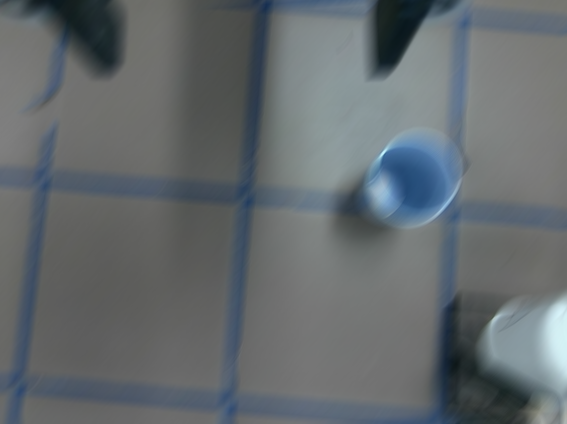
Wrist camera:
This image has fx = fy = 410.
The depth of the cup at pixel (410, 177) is 468 mm.
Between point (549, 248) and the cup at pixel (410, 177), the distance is 186 mm.
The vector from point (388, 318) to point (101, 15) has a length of 435 mm.
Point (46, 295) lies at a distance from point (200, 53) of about 340 mm.
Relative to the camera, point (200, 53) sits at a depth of 498 mm.
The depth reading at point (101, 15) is 129 mm.
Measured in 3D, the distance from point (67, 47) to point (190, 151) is 200 mm.
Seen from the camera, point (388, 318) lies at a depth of 476 mm.
